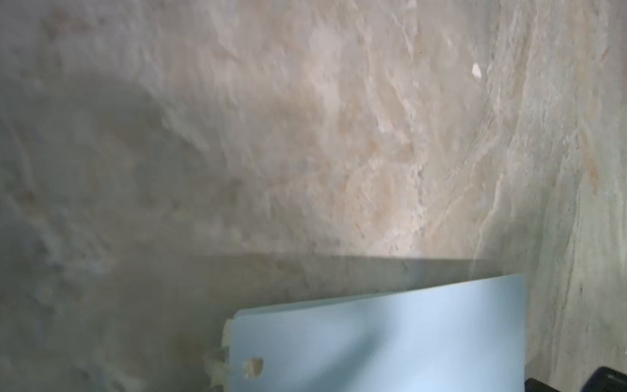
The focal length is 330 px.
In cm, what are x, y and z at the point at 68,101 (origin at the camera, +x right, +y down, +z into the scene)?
(-5.9, -2.1, 8.5)

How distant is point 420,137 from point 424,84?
2.4 cm

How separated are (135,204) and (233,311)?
39 mm

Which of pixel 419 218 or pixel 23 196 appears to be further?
pixel 419 218

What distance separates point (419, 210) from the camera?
14.5 cm

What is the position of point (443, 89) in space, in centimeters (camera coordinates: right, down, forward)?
(6.3, -4.7, 16.1)

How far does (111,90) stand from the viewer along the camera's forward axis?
0.090m

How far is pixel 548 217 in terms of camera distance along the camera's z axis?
0.211 m

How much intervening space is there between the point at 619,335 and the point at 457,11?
29.8 cm

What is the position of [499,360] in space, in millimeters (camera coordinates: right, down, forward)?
(100, 83, 167)

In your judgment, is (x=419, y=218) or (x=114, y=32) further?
(x=419, y=218)

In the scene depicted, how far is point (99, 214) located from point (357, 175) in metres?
0.083

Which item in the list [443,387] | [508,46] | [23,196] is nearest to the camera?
[23,196]

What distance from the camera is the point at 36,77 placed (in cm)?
8.2

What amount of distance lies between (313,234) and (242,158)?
34 mm

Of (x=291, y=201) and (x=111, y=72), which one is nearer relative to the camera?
(x=111, y=72)

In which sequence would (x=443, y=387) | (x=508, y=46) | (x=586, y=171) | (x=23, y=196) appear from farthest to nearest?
(x=586, y=171) > (x=508, y=46) > (x=443, y=387) > (x=23, y=196)

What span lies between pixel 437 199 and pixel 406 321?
54 millimetres

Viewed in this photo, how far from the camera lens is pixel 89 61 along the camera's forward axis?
0.088 m

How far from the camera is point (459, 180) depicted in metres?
0.162

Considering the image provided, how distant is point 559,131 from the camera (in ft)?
0.745

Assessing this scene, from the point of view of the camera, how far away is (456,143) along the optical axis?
0.535 ft

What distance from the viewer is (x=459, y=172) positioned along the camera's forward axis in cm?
16.2
